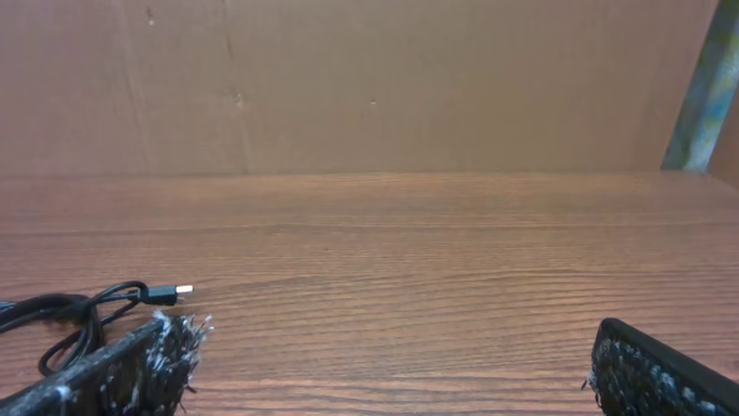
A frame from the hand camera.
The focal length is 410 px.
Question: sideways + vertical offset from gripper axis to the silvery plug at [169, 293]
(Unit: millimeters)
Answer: 197 left and 155 down

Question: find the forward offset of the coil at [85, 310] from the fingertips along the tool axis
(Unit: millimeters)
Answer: 187

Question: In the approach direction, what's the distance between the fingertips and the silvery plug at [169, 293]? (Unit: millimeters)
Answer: 205

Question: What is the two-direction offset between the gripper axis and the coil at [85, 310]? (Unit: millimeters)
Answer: 259 left and 159 down

